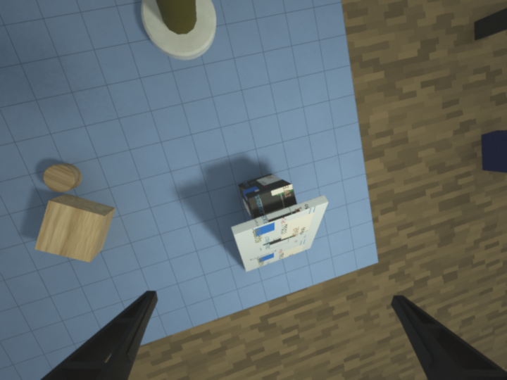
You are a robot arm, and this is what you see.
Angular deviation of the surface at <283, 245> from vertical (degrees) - 45 deg
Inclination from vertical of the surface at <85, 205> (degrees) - 0 deg
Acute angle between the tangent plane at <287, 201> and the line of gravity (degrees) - 90 deg
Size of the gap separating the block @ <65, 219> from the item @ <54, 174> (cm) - 0.6 centimetres
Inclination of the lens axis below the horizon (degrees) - 75 deg
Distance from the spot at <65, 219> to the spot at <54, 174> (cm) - 5.9 centimetres
